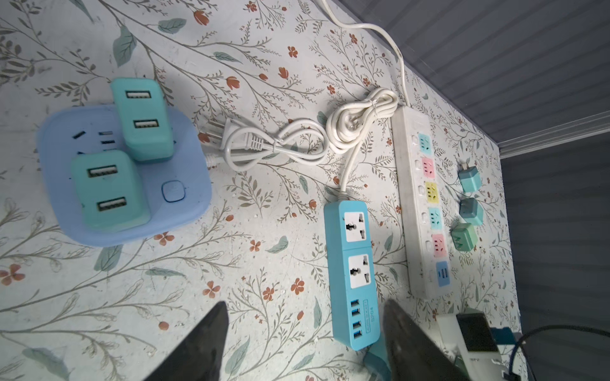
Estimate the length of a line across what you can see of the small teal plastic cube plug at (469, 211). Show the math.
Real size: about 5.2 cm
Opposite edges: (459, 211), (483, 211)
Size in the image = 483 - 459 = 24 px
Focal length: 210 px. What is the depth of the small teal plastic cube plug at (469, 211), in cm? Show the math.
Distance = focal length * real size / size in the image = 210 * 5.2 / 24 = 45.5 cm
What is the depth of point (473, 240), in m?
0.43
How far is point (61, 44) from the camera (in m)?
0.18
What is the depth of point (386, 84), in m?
0.41
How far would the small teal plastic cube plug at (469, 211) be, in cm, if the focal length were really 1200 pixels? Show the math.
Distance = focal length * real size / size in the image = 1200 * 5.2 / 24 = 260.0 cm
